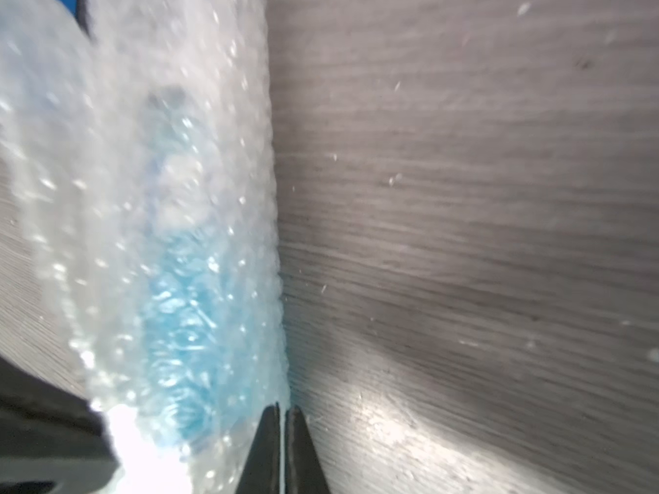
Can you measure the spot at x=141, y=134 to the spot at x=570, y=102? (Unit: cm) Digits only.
12.2
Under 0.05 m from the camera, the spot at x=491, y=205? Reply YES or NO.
NO
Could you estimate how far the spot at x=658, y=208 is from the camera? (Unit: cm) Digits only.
9.5
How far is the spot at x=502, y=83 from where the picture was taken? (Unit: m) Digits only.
0.105
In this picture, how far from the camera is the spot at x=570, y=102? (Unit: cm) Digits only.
10.0
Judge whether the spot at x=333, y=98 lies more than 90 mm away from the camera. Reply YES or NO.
YES
